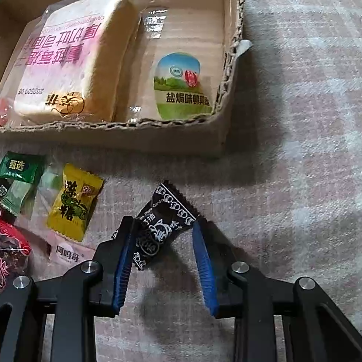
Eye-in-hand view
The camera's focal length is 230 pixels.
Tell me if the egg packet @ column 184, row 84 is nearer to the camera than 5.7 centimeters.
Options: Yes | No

No

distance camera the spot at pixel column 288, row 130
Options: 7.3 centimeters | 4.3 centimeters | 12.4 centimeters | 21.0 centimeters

12.4 centimeters

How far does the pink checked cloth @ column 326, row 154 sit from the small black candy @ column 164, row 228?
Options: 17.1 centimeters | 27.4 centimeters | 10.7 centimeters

10.7 centimeters

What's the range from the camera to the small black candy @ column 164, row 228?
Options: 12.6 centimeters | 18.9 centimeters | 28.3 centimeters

12.6 centimeters

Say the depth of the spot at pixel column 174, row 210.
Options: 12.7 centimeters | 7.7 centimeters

12.7 centimeters

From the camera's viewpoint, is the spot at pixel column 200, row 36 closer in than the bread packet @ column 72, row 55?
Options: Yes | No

No

